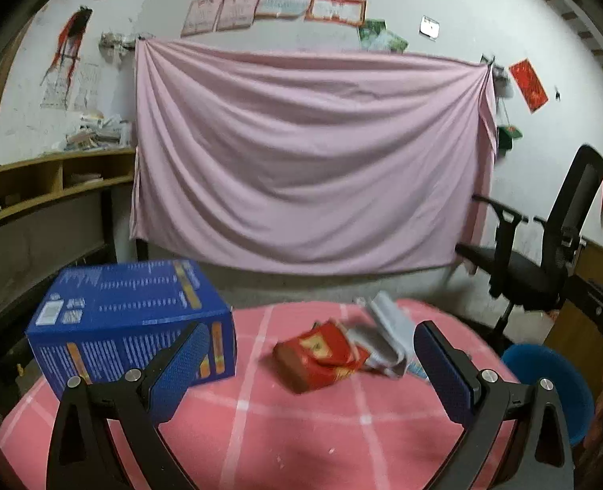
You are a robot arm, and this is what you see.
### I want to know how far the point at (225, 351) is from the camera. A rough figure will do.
Around 7 in.

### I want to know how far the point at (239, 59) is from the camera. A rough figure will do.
Around 32 in.

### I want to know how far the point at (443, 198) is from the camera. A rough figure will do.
Around 39 in.

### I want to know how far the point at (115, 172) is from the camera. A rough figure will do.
Around 33 in.

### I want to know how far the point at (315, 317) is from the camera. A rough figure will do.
Around 12 in.

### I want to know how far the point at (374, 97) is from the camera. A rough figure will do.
Around 34 in.

